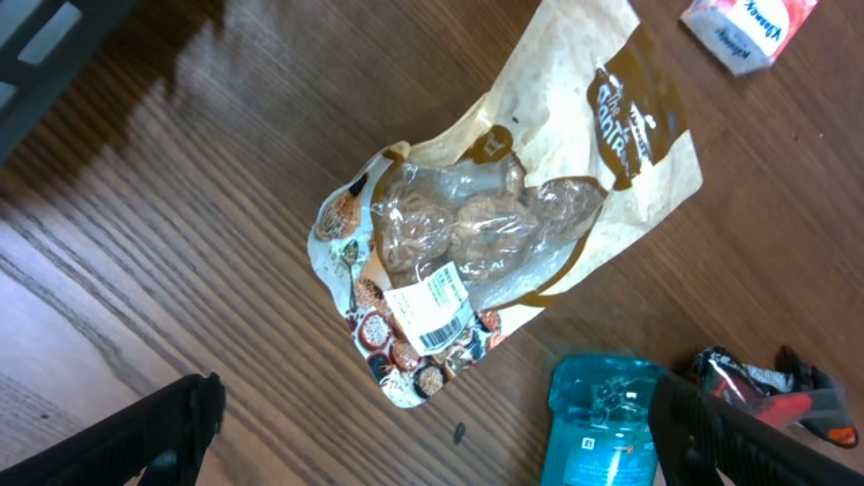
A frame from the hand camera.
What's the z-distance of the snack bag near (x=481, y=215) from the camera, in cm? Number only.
21.2
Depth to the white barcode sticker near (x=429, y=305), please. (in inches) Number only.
8.6
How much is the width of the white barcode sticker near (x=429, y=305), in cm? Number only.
3.7
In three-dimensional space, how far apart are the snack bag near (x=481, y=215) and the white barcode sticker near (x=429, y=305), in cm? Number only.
5.1
